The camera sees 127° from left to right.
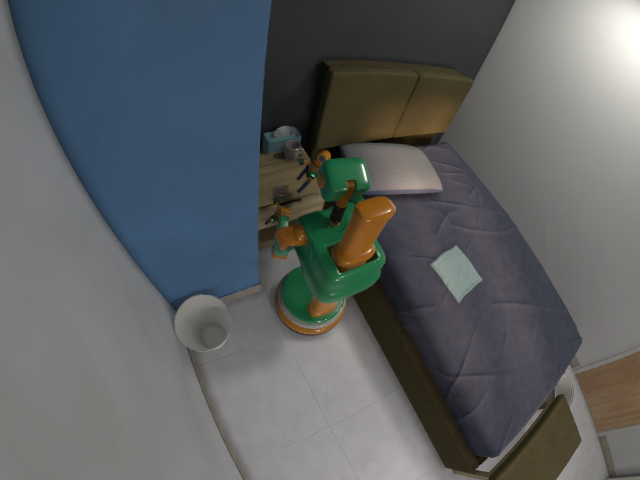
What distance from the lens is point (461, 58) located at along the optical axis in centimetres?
175.1

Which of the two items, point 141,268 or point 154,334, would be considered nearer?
point 154,334

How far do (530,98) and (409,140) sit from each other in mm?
1102

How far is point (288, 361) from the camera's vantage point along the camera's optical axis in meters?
1.53

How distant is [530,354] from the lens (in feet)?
4.20

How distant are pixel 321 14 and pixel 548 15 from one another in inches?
68.04

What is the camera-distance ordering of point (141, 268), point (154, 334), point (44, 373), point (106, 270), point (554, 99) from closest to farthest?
point (44, 373), point (106, 270), point (154, 334), point (141, 268), point (554, 99)

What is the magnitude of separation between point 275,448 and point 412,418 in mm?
821

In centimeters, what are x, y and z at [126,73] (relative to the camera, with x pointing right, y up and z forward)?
(-39.2, 33.7, 42.3)

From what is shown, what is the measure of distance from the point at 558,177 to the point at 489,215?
2.365ft

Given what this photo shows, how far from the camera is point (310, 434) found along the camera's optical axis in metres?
1.33

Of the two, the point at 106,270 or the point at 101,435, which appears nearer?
the point at 101,435

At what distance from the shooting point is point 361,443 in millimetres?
1334

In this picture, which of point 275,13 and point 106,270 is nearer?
point 106,270

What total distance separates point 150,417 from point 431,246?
4.949 feet

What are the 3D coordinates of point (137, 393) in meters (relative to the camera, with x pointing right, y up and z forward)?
(-0.436, -0.367, 0.524)

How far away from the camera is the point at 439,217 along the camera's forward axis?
5.467 feet

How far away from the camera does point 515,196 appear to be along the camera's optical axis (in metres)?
2.08

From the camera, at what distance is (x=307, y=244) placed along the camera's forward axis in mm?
1060

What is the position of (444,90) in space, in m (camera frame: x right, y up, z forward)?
(0.880, 1.057, 1.719)

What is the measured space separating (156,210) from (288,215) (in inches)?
26.24

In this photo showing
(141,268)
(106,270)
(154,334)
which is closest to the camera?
(106,270)

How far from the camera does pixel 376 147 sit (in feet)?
5.63
